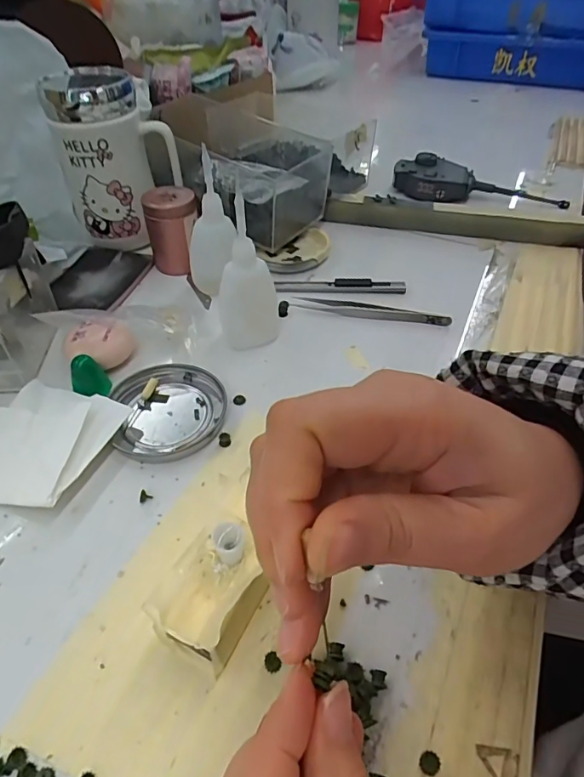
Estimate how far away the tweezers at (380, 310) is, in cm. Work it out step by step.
Opposite edges: (288, 302), (451, 321)
True span parallel to the image plane ≈ 13.4 cm
Apparent span = √((451 - 288)² + (321 - 302)²) = 164 px
Focal length ≈ 480 px
Distance from the camera = focal length × true span / apparent span = 480 × 13.4 / 164 = 39.2 cm
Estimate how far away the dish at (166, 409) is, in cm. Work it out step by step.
Opposite edges: (110, 399), (227, 399)
True span parallel to the image plane ≈ 7.8 cm
Apparent span = 227 - 110 = 117 px
Distance from the camera = focal length × true span / apparent span = 480 × 7.8 / 117 = 32.0 cm
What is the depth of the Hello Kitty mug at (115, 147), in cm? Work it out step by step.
Opposite edges: (87, 66), (143, 247)
True span parallel to the image plane ≈ 17.0 cm
Apparent span = √((143 - 87)² + (247 - 66)²) = 189 px
Distance from the camera = focal length × true span / apparent span = 480 × 17.0 / 189 = 43.2 cm
